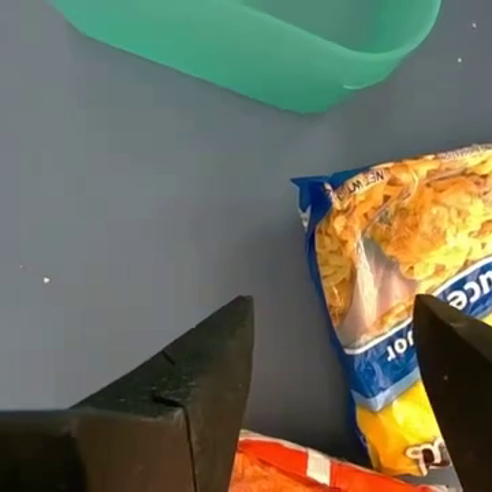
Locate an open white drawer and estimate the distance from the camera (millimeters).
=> This image doesn't seem to have an open white drawer in it.
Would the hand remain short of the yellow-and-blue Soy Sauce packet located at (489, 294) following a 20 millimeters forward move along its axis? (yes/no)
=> yes
